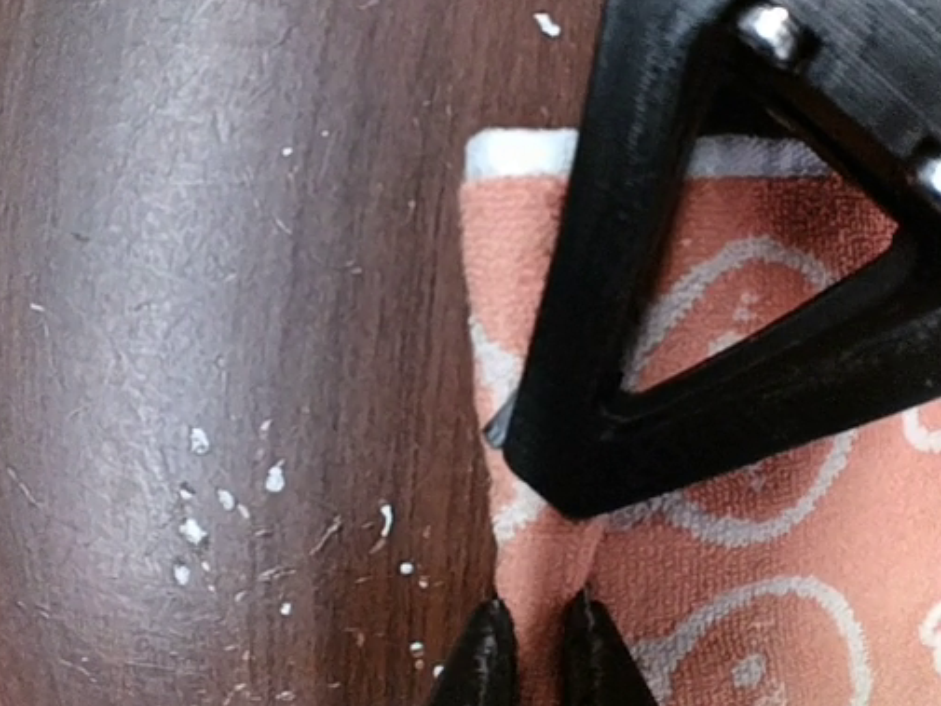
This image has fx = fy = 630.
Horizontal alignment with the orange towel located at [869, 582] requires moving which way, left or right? right
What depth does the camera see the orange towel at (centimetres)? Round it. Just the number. 10
